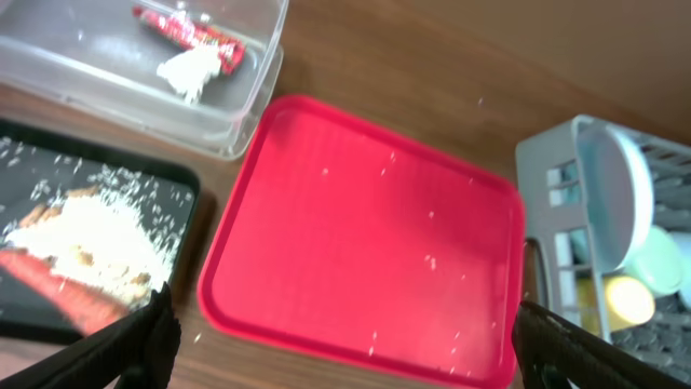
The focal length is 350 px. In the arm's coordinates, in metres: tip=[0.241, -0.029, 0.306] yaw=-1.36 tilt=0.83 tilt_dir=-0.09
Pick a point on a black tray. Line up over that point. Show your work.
Black tray: at (162, 177)
Going straight down, the gripper lands at: (256, 313)
Gap right in the image ≈ -0.117 m
Gap up in the image ≈ 0.144 m
Image right, in the arm's axes = (cos(yaw), sin(yaw)) = (cos(-1.36), sin(-1.36)) = (0.209, -0.978)
Image up, in the arm's axes = (-sin(yaw), cos(yaw)) = (0.978, 0.209)
Move = gap right * image right + gap up * image up = -0.117 * (0.209, -0.978) + 0.144 * (0.978, 0.209) = (0.116, 0.145) m
Target = tip + move = (0.241, -0.029) + (0.116, 0.145) = (0.357, 0.116) m
Distance to move = sqrt(0.116^2 + 0.145^2) = 0.186 m
Lined up to begin with (within 0.02 m)? 0.186 >= 0.02, so no
